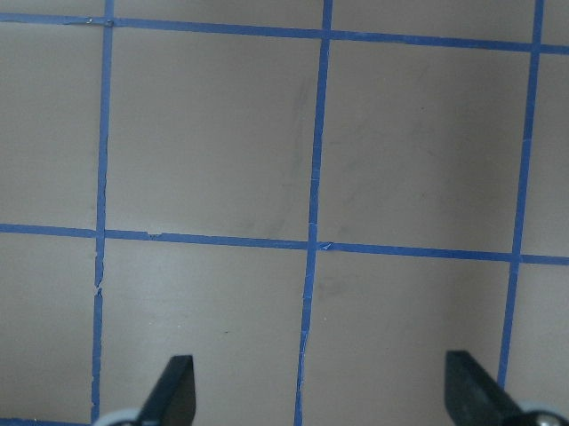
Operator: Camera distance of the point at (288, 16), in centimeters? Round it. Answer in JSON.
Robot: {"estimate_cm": 45}
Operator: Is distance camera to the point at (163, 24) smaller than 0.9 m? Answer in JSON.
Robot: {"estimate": true}
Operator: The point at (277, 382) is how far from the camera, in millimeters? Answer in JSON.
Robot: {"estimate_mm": 491}
